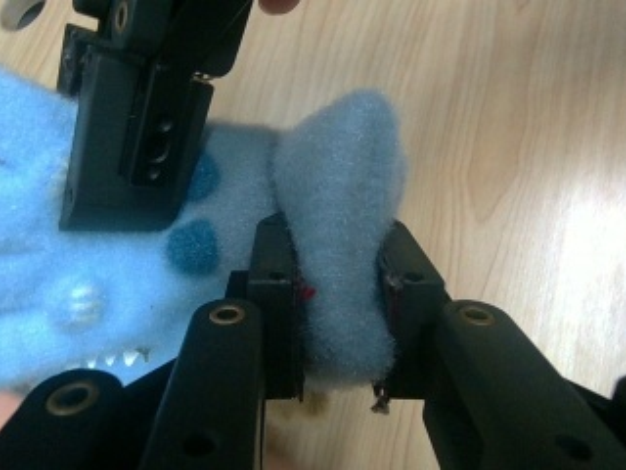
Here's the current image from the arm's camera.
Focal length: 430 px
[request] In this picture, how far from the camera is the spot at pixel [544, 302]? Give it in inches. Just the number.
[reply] 7.7
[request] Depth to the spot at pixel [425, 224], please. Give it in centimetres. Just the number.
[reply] 21.9
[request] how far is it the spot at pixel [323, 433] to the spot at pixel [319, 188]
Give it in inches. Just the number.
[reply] 6.1
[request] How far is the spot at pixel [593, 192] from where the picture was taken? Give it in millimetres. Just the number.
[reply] 206
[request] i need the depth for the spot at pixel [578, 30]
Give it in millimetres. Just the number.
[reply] 231
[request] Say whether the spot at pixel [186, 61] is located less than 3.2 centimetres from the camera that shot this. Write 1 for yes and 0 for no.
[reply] 0
